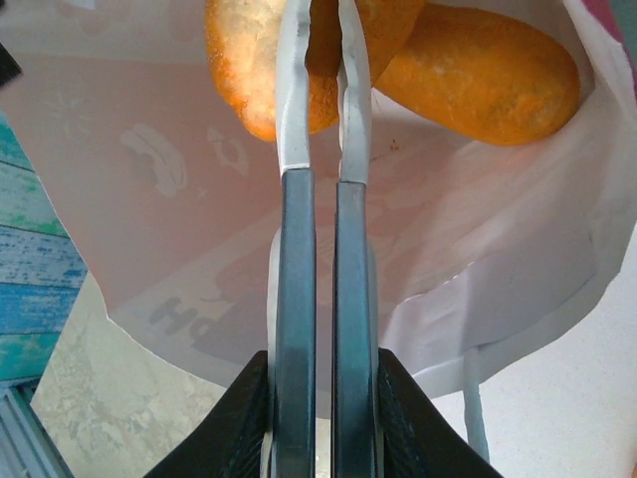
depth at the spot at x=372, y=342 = 7.8 centimetres
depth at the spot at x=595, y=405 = 23.9 centimetres
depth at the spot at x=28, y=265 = 55.5 centimetres
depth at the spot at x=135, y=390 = 45.6 centimetres
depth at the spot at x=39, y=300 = 58.6 centimetres
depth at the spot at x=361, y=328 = 7.8 centimetres
